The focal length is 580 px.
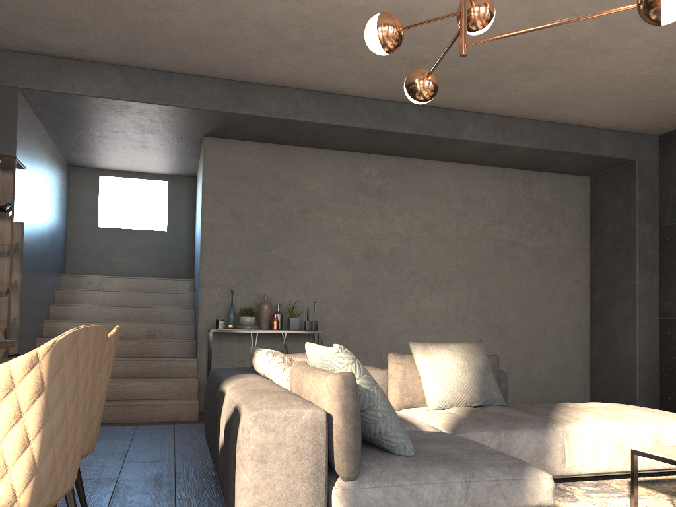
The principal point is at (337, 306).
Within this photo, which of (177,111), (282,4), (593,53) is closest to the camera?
(282,4)

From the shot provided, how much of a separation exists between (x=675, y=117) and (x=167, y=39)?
4.97m

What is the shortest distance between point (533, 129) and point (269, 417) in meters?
5.26

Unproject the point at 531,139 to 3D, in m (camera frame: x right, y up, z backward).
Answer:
(2.01, 1.74, -6.05)

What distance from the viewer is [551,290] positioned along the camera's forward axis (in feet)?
22.7

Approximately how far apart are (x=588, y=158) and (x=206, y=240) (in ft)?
13.8

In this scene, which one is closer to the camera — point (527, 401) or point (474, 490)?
point (474, 490)

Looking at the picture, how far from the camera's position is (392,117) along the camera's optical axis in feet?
18.5

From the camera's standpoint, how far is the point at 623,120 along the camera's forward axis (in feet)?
19.8

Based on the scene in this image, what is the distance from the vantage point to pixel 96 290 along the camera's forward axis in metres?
6.56

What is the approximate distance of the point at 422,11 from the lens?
4.05 meters

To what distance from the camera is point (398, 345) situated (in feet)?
20.9

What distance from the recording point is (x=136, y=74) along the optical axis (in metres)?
5.00

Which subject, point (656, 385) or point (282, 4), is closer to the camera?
point (282, 4)

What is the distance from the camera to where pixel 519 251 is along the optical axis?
681cm

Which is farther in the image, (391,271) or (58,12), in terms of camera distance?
(391,271)

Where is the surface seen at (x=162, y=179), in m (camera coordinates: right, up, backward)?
(-2.21, 1.60, -7.36)

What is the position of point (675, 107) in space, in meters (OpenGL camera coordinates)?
(3.29, 1.94, -5.69)

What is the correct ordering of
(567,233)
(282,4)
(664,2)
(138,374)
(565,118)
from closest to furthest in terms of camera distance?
(664,2) < (282,4) < (138,374) < (565,118) < (567,233)

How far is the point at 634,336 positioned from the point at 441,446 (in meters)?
4.97

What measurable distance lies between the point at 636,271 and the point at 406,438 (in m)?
5.26

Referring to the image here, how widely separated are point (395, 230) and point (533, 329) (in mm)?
2036

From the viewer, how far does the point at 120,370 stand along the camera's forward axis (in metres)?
5.55
